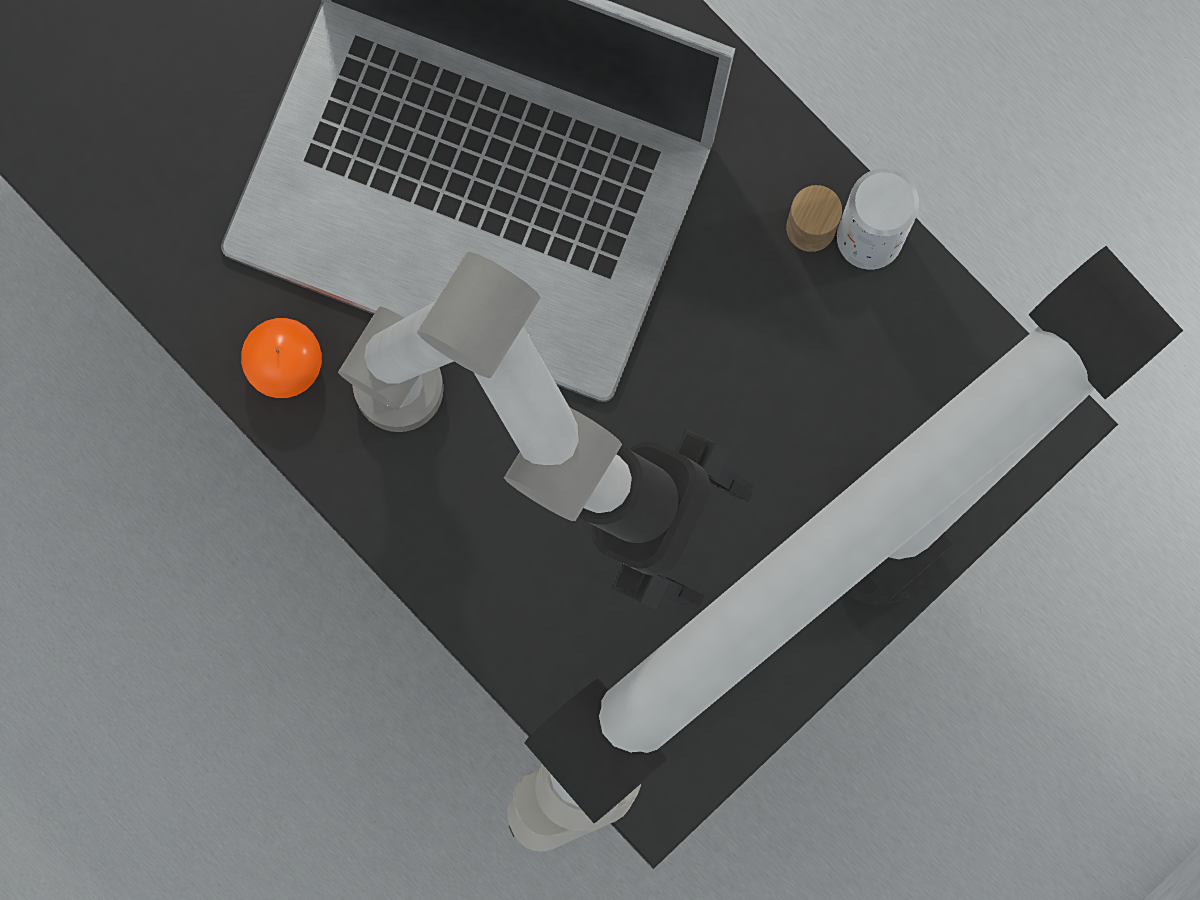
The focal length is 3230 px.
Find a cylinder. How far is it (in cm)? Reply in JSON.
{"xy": [814, 218], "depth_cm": 251.6}
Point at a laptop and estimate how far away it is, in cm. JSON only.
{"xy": [488, 162], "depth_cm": 257.4}
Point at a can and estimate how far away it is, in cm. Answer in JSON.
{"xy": [877, 218], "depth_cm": 244.5}
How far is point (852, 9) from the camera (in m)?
3.24
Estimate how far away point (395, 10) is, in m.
2.55
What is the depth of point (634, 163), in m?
2.58
